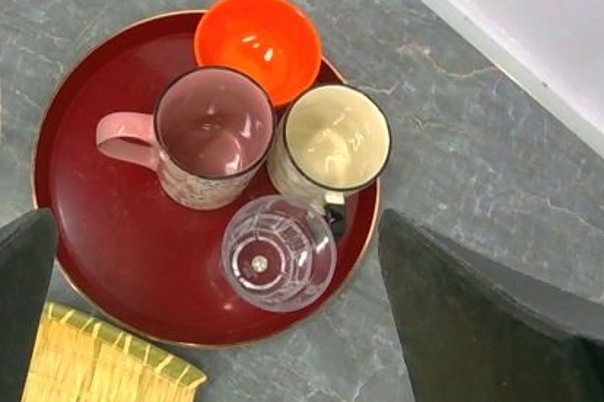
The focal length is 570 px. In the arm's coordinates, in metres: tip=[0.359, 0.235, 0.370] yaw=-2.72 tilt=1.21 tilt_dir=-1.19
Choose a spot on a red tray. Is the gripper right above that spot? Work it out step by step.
Red tray: at (140, 255)
Where the gripper would land: (170, 309)
Offset right in the picture: about -0.026 m
Offset up in the picture: about 0.044 m
Picture right, in the arm's axes = (cos(yaw), sin(yaw)) = (cos(-2.72), sin(-2.72)) = (-0.912, -0.409)
Picture up, in the arm's axes = (-sin(yaw), cos(yaw)) = (0.409, -0.912)
Move = offset right * picture right + offset up * picture up = -0.026 * (-0.912, -0.409) + 0.044 * (0.409, -0.912) = (0.042, -0.029) m
Goal = tip + move = (0.359, 0.235) + (0.042, -0.029) = (0.401, 0.206) m
Length of the move = sqrt(0.042^2 + (-0.029)^2) = 0.051 m
Lined up (within 0.02 m)? 0.051 >= 0.02, so no
